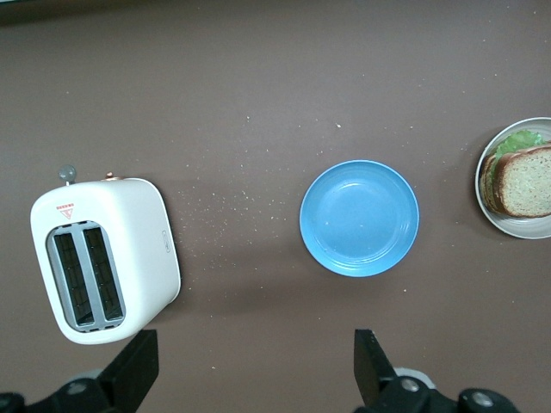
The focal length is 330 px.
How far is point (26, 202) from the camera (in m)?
0.60
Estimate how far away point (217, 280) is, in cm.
60.3
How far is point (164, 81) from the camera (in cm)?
56.8
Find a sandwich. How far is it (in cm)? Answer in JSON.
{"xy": [515, 172], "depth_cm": 49.7}
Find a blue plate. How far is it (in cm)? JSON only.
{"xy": [360, 208], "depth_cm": 57.2}
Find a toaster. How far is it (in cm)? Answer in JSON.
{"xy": [102, 234], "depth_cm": 46.0}
